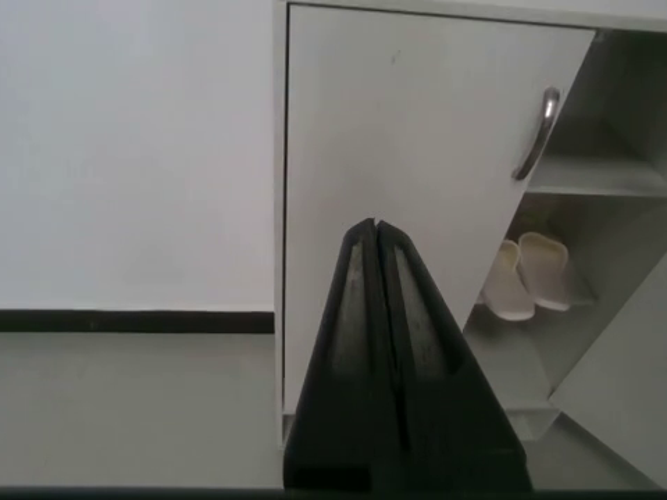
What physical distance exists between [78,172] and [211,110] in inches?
8.88

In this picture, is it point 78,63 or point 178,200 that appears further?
point 178,200

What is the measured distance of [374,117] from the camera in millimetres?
349

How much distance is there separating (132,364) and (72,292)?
0.170m

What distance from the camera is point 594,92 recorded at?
634 mm

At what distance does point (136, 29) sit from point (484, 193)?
44.7cm

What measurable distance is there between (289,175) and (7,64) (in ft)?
1.451

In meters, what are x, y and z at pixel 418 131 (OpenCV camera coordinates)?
(0.068, -0.095, 0.362)

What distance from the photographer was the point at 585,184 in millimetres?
522

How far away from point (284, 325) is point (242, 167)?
0.274m

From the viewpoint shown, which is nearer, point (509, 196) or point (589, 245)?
point (509, 196)

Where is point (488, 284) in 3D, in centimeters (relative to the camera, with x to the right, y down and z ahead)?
(21.5, 4.7, 63.2)

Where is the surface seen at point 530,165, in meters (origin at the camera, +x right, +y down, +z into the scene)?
(0.168, -0.072, 0.388)

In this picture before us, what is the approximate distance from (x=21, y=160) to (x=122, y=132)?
0.158 m

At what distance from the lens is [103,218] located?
2.365 feet

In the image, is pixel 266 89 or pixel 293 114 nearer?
pixel 293 114

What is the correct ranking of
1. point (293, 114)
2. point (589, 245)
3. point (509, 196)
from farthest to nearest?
point (589, 245) > point (509, 196) > point (293, 114)

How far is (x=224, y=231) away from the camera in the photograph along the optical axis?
0.753m

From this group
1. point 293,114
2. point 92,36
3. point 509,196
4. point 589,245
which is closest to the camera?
point 293,114

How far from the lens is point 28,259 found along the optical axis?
766mm

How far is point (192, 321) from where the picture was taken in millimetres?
886

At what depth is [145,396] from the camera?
2.669 ft

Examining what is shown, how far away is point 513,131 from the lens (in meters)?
0.371
